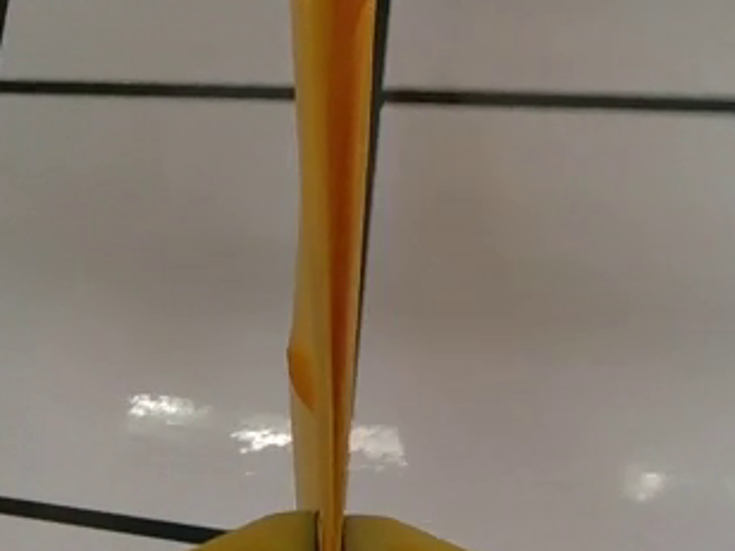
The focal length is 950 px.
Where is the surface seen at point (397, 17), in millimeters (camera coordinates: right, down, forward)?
(7, -59, 215)

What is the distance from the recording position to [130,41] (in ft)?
0.74

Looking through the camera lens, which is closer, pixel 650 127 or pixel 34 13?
pixel 650 127

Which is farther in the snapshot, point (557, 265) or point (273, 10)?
point (273, 10)

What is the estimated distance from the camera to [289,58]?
8.58 inches

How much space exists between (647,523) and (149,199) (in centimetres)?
12.8

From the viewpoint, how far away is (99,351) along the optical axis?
21.6 cm

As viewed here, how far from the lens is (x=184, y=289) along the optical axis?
215mm

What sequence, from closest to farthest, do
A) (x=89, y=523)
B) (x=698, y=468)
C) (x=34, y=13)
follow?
(x=698, y=468) < (x=89, y=523) < (x=34, y=13)

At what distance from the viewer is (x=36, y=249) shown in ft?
0.73

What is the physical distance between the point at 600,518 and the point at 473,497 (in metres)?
0.03

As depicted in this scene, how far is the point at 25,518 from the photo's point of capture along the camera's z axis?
8.42 inches

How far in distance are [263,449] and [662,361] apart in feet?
0.28

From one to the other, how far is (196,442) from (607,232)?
99 mm

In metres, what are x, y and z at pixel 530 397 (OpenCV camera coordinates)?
(0.033, 0.025, 0.198)

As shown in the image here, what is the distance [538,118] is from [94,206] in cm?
10.5

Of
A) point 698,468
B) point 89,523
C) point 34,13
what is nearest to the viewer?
point 698,468

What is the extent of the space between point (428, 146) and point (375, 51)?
0.03 m

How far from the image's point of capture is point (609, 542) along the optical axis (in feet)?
0.63

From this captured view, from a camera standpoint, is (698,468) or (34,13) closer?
(698,468)

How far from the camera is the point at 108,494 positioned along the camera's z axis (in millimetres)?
211

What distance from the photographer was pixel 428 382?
0.662 ft

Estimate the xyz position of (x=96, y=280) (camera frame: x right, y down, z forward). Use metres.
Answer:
(-0.064, 0.001, 0.219)
